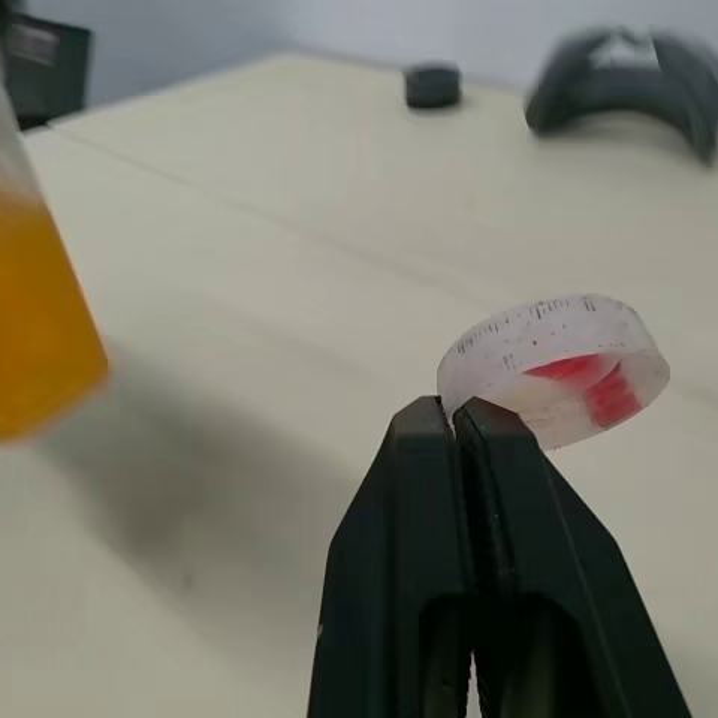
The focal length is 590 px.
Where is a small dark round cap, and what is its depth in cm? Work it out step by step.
Location: (433, 86)
Opposite edges: (406, 86), (459, 86)
Apparent size = 459 - 406 = 53 px
Real size ~ 6.1 cm
Distance from the camera = focal length * real size / apparent size = 590 * 6.1 / 53 = 67.9 cm
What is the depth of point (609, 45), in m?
0.506
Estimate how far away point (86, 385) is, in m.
0.196
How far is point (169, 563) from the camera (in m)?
0.242
